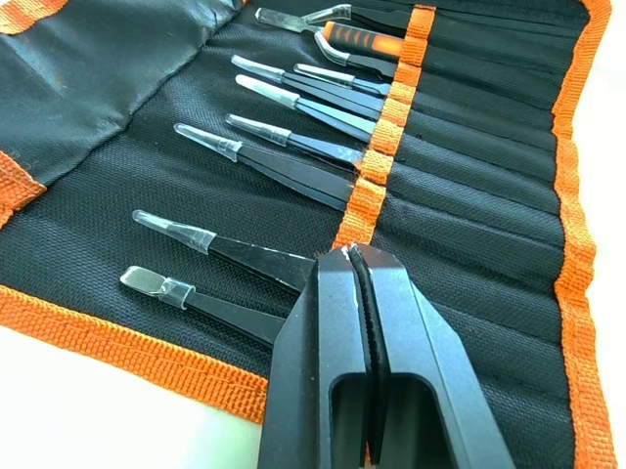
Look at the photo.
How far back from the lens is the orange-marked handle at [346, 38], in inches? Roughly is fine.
7 inches
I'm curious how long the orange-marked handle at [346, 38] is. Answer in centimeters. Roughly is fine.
4 centimeters
